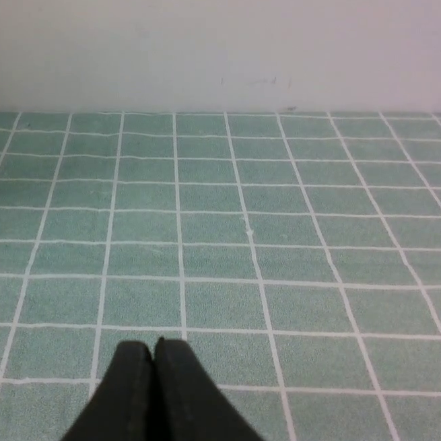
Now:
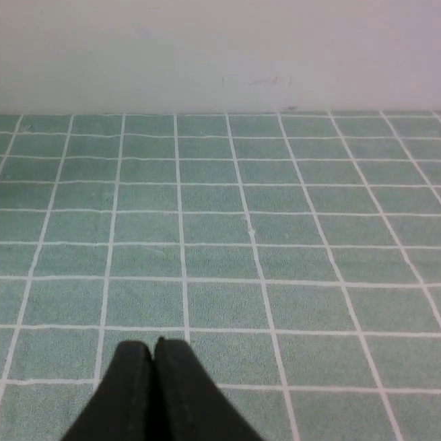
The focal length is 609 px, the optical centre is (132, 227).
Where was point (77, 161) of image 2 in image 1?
[75, 159]
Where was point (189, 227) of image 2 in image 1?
[187, 226]
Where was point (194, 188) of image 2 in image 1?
[193, 187]
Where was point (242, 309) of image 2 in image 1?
[239, 309]
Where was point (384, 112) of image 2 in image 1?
[384, 114]
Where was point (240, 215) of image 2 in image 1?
[238, 215]
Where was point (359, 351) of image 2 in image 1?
[356, 352]
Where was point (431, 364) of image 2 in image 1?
[428, 366]
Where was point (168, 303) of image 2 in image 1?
[166, 303]
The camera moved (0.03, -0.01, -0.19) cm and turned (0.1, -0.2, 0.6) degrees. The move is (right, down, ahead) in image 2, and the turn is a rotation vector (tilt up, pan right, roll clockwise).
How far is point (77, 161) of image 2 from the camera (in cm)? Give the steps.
In image 1: (75, 159)
Lens distortion: small
Corrected for the turn = (75, 159) rotated by (-0.1, 0.2, -0.6) degrees = (76, 161)
Parallax in x = 76 - 77 = -1 px, too small to triangulate
Estimated depth ≈ 51.3 cm
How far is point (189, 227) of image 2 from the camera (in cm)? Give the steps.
In image 1: (187, 226)
Lens distortion: small
Corrected for the turn = (187, 226) rotated by (-0.1, 0.2, -0.6) degrees = (189, 226)
Parallax in y = 226 - 227 = -1 px, too small to triangulate
Estimated depth ≈ 43.2 cm
